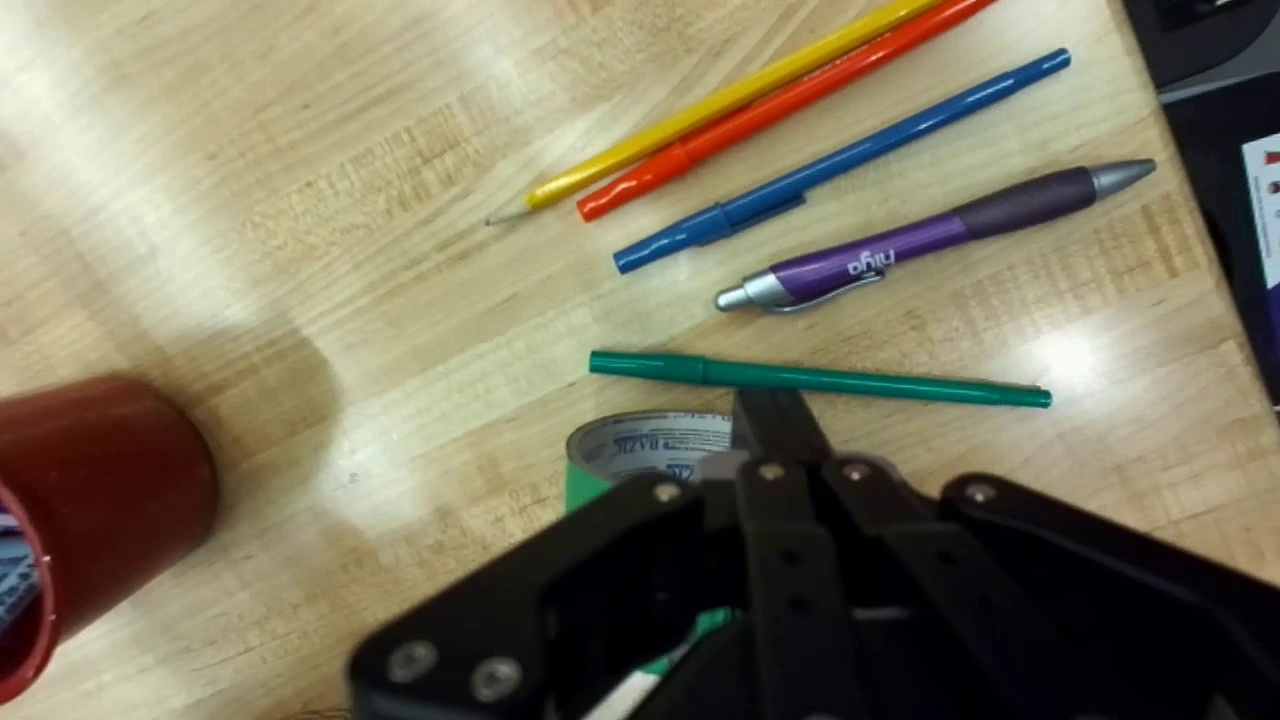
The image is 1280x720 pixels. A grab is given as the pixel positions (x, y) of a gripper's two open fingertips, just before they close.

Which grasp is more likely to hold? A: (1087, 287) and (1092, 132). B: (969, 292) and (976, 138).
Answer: B

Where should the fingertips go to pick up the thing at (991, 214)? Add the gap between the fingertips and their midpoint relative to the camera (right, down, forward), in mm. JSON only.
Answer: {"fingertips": [[901, 186], [935, 286]], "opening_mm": 34, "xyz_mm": [91, -40, 240]}

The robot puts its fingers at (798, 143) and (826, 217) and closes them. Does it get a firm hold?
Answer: Yes

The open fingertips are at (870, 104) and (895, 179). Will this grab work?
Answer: Yes

